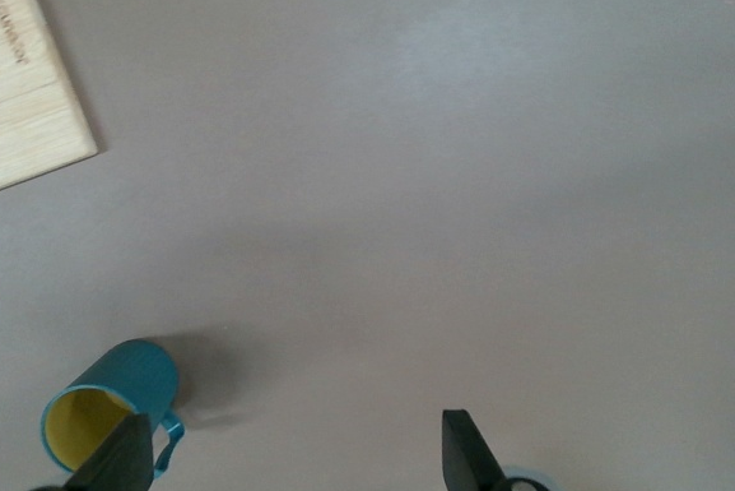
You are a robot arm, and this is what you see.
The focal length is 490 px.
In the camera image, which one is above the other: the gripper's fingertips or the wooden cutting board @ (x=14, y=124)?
the wooden cutting board @ (x=14, y=124)
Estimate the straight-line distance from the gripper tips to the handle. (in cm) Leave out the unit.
33.8
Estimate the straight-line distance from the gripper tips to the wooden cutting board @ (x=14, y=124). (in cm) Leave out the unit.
38.8
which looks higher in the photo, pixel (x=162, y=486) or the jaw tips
the jaw tips
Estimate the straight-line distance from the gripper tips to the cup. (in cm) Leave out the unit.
27.7
